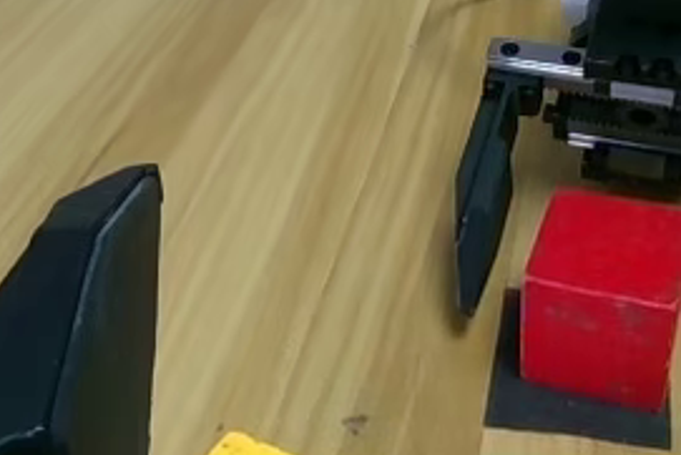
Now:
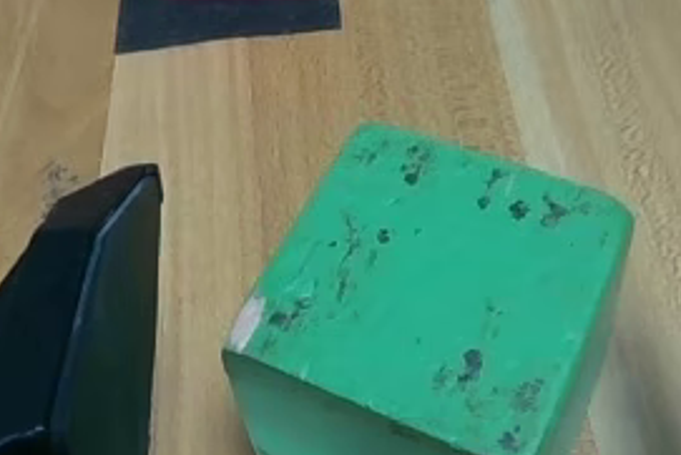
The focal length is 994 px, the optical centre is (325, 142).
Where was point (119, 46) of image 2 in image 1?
[488, 420]
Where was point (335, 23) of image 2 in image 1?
[666, 445]
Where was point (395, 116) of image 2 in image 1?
out of view
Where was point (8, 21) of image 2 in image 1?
[401, 373]
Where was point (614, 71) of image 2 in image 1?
out of view
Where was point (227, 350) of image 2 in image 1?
out of view
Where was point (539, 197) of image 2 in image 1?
out of view
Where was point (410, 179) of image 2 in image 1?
out of view
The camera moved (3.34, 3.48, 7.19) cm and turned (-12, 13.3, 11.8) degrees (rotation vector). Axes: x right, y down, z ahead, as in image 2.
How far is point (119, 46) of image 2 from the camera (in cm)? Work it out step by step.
Same point in image 1: (488, 420)
Lens distortion: small
With the camera's turn undone = (488, 420) rotated by (12, -13.3, -11.8) degrees = (285, 189)
Shift in x = 285 − 119 = 166 px
Pixels from centre = 285 − 325 = -40 px
Depth = (focal length × move right − pixels from centre × move ahead) / shift = (994 × 3.34 − (-40) × 7.19) / 166 = (3319.96 − (-287.6)) / 166 = 3607.56 / 166 = 21.7 cm
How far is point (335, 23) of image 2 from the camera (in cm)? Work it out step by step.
Same point in image 1: (666, 445)
Lens distortion: small
With the camera's turn undone = (666, 445) rotated by (12, -13.3, -11.8) degrees = (446, 173)
Shift in y = 173 − 23 = 150 px
Pixels from centre = 173 − 142 = 31 px
Depth = (focal length × move down − pixels from centre × move ahead) / shift = (994 × 3.48 − 31 × 7.19) / 150 = (3459.12 − 222.89) / 150 = 3236.23 / 150 = 21.6 cm
